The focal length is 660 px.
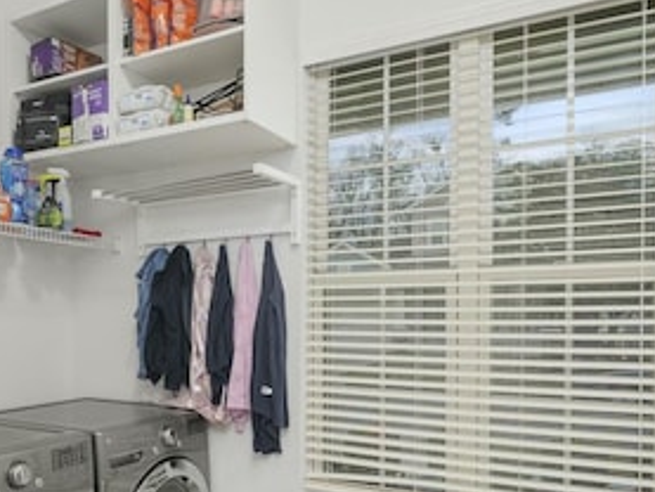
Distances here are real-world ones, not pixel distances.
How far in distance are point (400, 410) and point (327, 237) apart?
65 centimetres

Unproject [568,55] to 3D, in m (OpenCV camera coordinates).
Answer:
(0.68, -0.54, 2.15)

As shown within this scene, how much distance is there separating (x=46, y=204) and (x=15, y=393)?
0.76 meters

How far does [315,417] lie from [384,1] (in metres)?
1.43

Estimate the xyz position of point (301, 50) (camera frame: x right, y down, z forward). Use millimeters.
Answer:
(-112, -671, 2450)

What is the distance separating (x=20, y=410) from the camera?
89.8 inches

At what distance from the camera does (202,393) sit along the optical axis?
235 cm

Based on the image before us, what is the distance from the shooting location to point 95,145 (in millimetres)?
2325

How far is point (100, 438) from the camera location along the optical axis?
1.83 metres

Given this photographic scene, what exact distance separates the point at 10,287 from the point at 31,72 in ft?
2.85

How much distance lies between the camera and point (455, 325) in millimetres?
2168

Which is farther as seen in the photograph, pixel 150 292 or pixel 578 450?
pixel 150 292

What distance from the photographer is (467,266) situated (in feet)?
7.16

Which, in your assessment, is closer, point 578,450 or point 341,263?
point 578,450

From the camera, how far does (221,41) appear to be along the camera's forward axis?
2.27 m

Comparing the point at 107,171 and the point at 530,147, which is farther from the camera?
the point at 107,171

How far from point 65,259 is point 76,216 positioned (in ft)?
0.68

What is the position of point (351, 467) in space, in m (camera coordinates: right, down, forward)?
(0.08, 0.78, 2.28)

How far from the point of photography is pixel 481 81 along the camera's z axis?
2.24m

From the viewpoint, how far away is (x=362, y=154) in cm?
238

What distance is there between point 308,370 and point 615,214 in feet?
3.49
